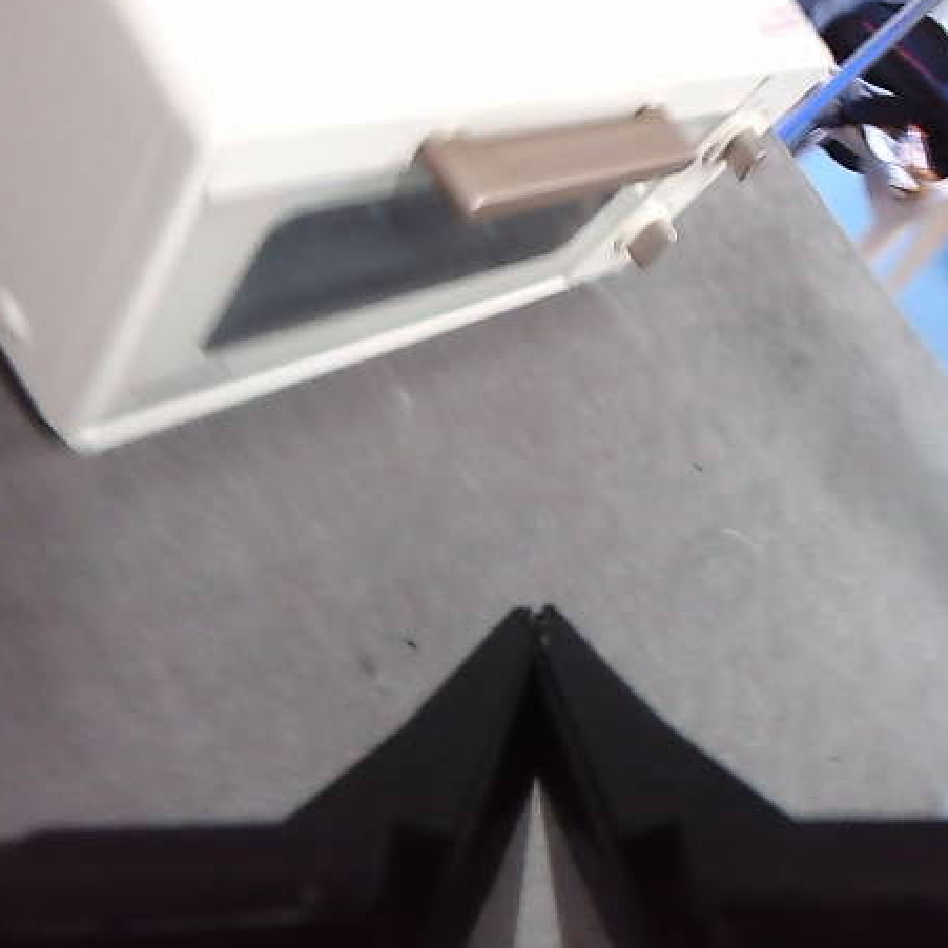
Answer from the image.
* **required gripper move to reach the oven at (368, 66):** Left: 5 centimetres / up: 8 centimetres / forward: 19 centimetres.
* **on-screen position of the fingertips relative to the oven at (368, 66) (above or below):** Below.
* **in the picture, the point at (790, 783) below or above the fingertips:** Below.
